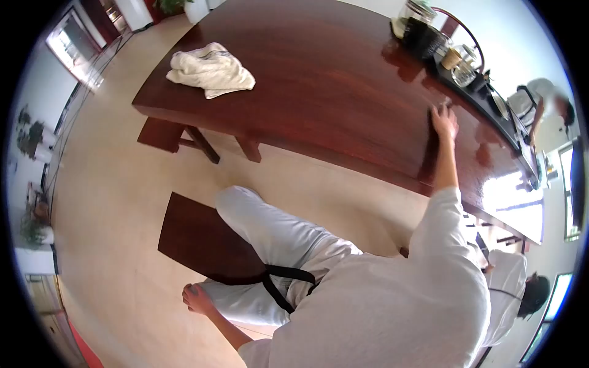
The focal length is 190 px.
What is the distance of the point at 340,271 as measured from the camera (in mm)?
385

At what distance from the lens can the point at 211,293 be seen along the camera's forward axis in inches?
20.20

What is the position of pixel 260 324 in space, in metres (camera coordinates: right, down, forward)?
(-0.120, 0.474, 0.498)

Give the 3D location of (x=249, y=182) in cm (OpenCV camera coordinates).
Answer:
(-29.8, -0.1, 118.3)

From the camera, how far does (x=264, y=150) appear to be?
1286mm

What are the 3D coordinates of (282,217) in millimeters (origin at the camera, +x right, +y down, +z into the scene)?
(-45, 106, 580)

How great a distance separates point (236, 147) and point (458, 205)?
1.24 meters

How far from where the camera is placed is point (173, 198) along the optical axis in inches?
26.33

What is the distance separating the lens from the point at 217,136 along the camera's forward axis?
117.7 cm

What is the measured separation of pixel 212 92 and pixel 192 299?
2.137 feet

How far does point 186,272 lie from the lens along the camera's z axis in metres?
1.16

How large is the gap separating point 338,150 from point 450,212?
29.5cm

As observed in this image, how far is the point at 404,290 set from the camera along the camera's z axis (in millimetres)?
203

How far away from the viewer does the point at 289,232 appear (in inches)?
21.44

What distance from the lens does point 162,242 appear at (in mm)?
635
